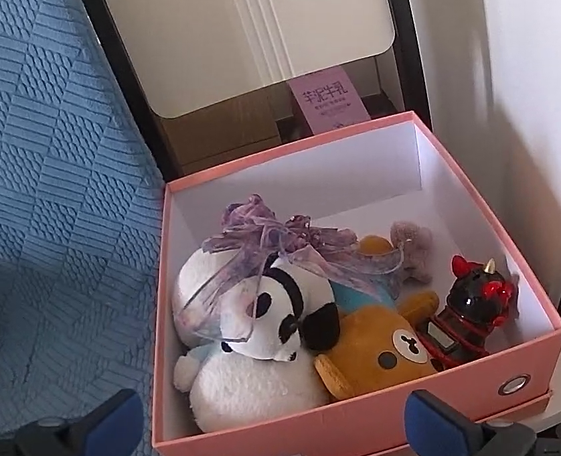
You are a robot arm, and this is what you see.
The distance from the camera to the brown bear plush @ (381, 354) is 0.348m.
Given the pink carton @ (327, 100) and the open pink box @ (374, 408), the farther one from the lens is the pink carton.
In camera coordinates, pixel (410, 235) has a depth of 0.488m.
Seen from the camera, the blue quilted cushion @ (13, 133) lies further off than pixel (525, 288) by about 0.144m.
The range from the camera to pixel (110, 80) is 0.472m.
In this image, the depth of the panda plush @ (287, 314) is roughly 0.333m.
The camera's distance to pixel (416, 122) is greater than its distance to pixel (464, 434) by 0.445m.
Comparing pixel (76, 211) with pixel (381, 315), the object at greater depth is pixel (76, 211).
